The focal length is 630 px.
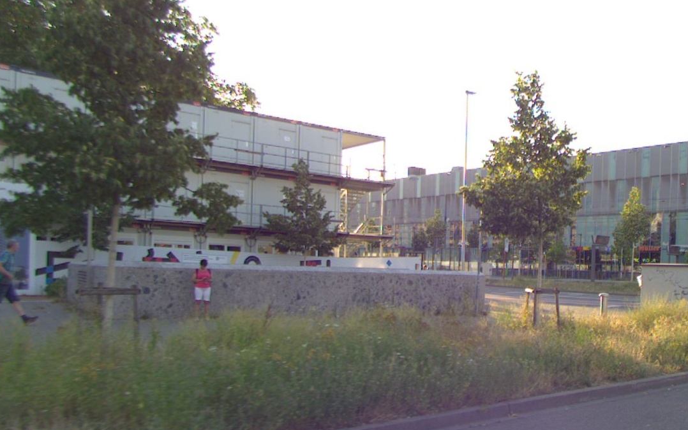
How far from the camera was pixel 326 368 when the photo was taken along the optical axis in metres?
7.00

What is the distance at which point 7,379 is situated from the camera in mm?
6047

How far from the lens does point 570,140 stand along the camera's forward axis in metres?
14.3

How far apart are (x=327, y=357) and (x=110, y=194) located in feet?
14.8

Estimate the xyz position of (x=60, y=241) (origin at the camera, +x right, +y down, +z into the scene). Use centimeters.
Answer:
(-1068, 106, 2611)

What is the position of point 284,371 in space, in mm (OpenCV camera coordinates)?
(-580, 1527, 6447)

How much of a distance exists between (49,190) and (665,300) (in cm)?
1313

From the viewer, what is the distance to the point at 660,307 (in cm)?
1302

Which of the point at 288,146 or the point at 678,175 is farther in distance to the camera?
the point at 678,175

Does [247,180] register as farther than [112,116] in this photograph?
Yes

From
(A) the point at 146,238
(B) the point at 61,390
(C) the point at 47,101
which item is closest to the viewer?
(B) the point at 61,390

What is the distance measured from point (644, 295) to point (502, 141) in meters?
5.39

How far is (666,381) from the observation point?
8084mm

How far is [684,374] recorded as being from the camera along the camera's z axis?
8.35m

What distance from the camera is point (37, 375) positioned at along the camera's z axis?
230 inches

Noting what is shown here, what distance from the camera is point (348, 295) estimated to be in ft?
63.3

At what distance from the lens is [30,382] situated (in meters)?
6.07

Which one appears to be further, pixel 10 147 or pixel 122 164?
pixel 122 164

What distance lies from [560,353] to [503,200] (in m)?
5.69

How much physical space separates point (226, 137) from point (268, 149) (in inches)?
83.3

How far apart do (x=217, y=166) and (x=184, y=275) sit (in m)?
15.1

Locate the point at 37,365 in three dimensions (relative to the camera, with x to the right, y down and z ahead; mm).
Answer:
(-3198, 1554, 7125)

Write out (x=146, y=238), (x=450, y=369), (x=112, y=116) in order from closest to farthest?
(x=450, y=369)
(x=112, y=116)
(x=146, y=238)
